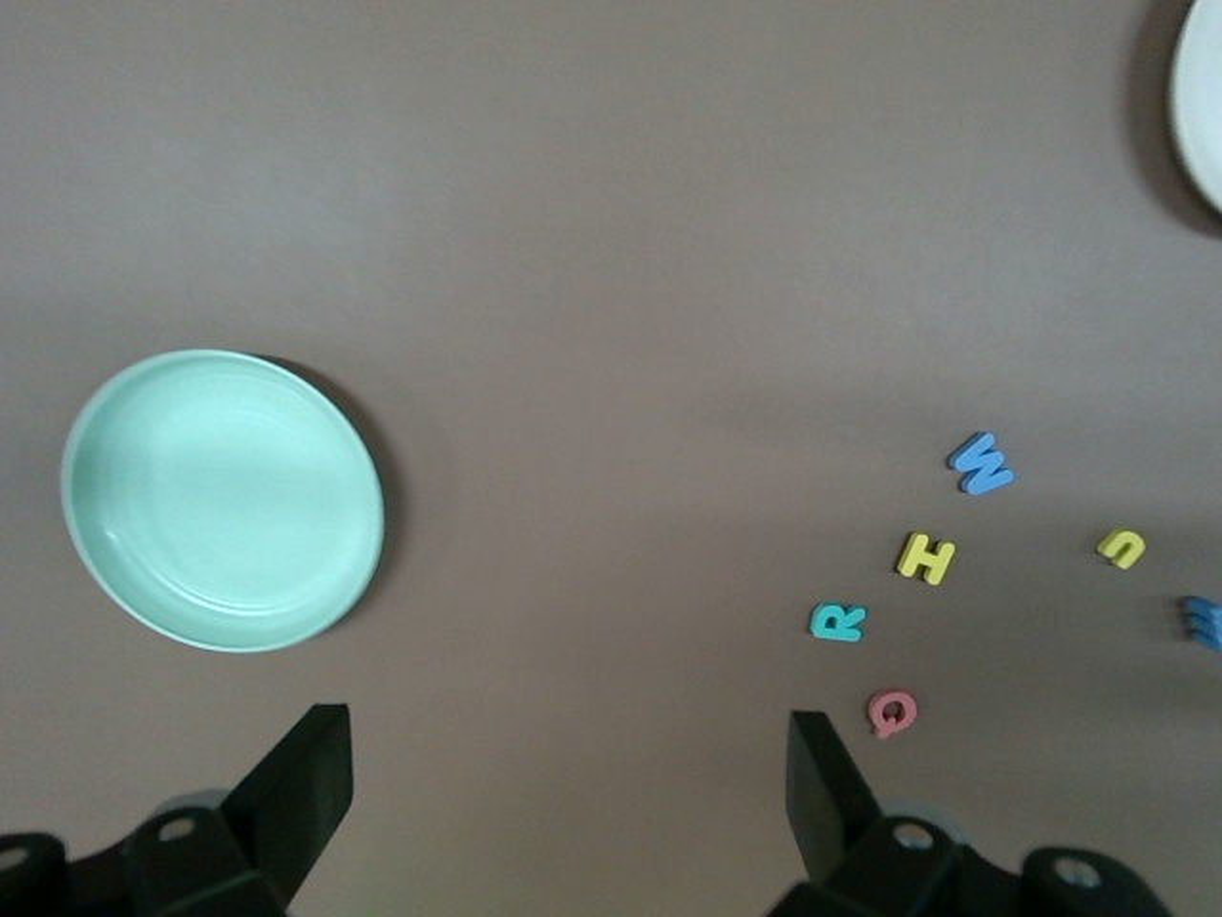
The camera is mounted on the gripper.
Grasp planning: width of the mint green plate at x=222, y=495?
0.198 m
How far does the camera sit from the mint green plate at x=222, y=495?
0.486 m
